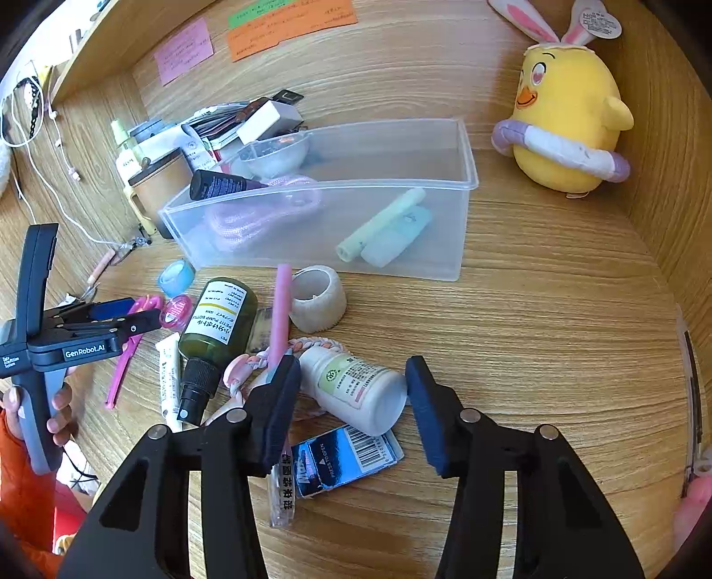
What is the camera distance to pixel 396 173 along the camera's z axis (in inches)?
11.08

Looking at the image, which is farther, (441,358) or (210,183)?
(210,183)

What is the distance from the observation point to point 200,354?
13.6cm

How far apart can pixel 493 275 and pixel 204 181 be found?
0.224 meters

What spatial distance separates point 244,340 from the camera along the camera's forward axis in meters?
0.159

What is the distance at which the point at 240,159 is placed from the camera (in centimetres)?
28.9

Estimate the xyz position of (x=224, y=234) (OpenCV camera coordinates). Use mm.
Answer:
(-104, -51, 207)

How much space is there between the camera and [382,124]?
24.0cm

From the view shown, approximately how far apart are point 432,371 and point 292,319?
0.089 meters

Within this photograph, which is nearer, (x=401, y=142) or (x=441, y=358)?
(x=441, y=358)

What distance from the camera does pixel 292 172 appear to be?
0.322 m

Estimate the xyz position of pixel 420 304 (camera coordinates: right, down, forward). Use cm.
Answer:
(4.4, 0.5, 17.0)

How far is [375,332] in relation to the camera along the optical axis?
16.3 centimetres

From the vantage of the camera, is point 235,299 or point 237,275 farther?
point 237,275

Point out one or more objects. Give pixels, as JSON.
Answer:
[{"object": "clear box", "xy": [449, 196]}]

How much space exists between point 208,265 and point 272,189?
0.460 ft

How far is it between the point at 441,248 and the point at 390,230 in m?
0.033

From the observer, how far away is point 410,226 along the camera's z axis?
154 mm
